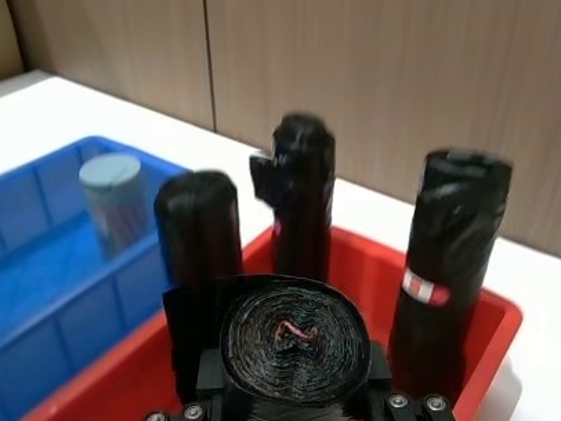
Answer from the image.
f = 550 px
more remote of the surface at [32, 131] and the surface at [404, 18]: the surface at [32, 131]
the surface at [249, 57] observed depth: 0.577 m
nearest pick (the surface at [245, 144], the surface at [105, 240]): the surface at [105, 240]
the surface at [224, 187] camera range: 0.264 m
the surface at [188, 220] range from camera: 0.258 m
